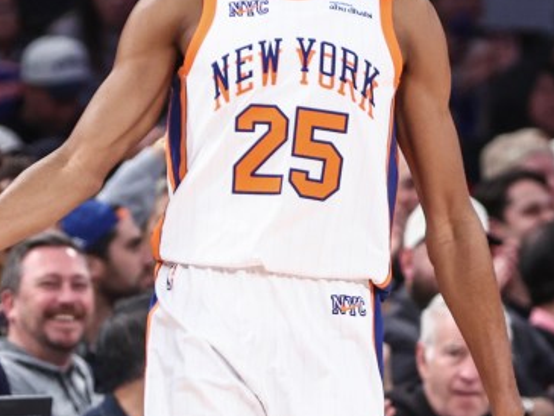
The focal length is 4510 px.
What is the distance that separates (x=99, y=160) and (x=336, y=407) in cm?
64

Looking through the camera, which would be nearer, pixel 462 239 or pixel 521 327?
pixel 462 239

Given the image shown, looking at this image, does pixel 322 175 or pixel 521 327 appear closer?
pixel 322 175

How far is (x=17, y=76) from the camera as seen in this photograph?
2002cm

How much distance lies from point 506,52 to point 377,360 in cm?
1421

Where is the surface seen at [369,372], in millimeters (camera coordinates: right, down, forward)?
(169, 301, 8231)

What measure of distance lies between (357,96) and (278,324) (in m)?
0.46

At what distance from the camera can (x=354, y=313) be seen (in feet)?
26.9

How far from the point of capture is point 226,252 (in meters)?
8.02

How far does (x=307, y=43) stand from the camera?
817cm

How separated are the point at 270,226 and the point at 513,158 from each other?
1092 cm

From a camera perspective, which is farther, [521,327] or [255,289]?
[521,327]

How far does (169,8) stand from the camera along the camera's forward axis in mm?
8257

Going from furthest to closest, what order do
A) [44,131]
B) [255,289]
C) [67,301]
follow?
[44,131]
[67,301]
[255,289]

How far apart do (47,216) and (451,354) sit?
5.40m

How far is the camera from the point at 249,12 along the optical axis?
324 inches

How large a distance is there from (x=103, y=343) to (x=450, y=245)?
14.6 feet

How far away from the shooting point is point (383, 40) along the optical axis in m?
8.33

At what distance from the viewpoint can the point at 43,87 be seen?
19.4 metres

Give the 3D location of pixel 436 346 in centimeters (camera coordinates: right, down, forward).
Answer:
(47, 41, 1341)

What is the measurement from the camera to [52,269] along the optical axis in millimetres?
13768

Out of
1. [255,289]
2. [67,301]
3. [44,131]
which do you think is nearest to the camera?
[255,289]

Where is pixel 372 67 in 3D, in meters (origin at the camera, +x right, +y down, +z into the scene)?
(0.17, -0.26, 8.24)
